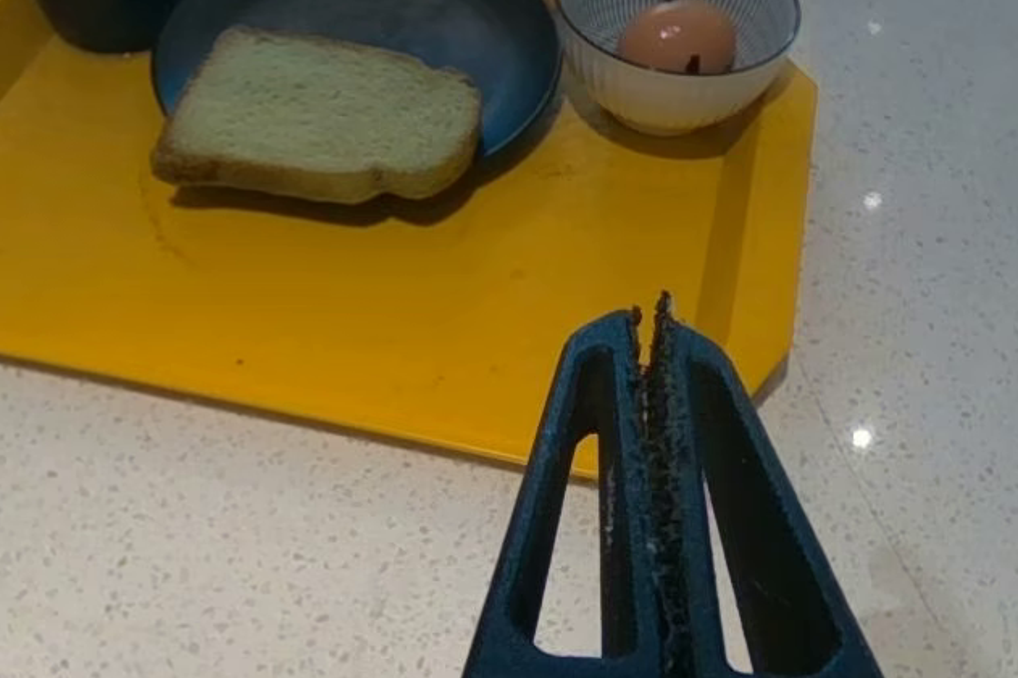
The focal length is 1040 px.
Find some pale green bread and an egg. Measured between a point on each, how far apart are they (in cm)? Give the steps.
Pale green bread: pixel (323, 120), depth ≈ 46.4 cm
Egg: pixel (683, 31), depth ≈ 49.3 cm
Gap in the image plane ≈ 17.4 cm
Depth gap = 49.3 - 46.4 = 2.9 cm
Distance = √(gap in the image plane² + depth gap²) = √(17.4² + 2.9²) = 17.6 cm
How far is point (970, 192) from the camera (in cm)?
50.0
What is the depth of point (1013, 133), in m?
0.526
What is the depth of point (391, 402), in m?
0.416
